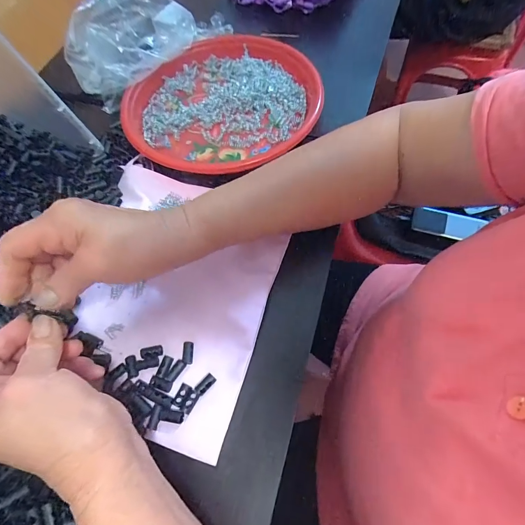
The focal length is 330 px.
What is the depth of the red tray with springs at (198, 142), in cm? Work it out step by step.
Endpoints: (121, 104), (323, 104)
Real size ≈ 25.0 cm
Size in the image = 323 - 121 = 202 px
Distance = focal length × real size / size in the image = 330 × 25.0 / 202 = 40.8 cm
